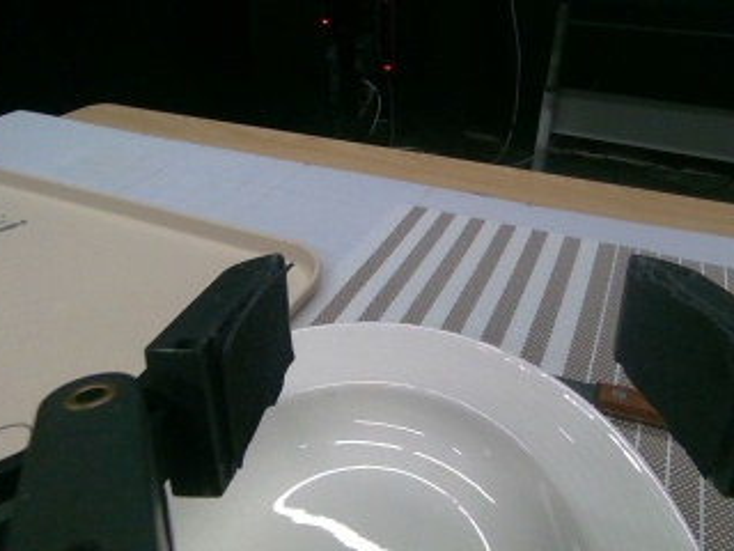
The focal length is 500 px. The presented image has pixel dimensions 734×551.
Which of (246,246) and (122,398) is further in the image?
(246,246)

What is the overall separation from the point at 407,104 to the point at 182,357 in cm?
187.4

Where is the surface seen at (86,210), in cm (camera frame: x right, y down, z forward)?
(-21.4, -5.0, 40.3)

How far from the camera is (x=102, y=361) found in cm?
27.0

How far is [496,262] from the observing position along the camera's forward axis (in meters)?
0.314

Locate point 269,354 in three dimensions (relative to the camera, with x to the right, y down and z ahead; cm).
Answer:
(-1.7, 1.4, 8.9)

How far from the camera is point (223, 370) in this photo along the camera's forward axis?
72 mm

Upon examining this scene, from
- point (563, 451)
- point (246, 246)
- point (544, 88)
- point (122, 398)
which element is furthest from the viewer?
point (544, 88)

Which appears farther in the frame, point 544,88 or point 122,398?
point 544,88

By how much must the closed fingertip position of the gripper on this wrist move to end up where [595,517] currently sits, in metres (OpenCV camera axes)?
(0.053, 0.071, 0.041)

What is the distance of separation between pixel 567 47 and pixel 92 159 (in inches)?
53.54

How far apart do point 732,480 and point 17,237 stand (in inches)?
17.11

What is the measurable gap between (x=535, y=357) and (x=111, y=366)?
0.710ft

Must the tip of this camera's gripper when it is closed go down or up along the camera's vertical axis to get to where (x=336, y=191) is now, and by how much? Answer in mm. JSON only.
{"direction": "up", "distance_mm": 74}

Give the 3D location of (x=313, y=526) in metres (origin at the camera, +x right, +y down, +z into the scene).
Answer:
(-0.019, 0.093, 0.186)

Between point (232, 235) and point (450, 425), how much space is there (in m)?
0.209

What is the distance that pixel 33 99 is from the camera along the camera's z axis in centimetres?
112.7

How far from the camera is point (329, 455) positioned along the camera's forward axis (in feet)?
0.666

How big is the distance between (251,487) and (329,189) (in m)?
0.265

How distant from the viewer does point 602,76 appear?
4.567ft

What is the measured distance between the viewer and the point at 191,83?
1369 mm

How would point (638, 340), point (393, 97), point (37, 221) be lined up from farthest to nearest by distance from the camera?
1. point (393, 97)
2. point (37, 221)
3. point (638, 340)

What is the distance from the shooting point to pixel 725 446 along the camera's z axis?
67mm

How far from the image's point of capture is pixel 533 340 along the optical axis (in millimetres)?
257

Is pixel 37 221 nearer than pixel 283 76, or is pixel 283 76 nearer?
pixel 37 221

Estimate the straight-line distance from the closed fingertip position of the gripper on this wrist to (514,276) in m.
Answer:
0.204

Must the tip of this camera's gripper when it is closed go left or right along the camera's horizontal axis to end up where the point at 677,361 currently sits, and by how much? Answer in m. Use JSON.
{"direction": "right", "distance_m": 0.031}
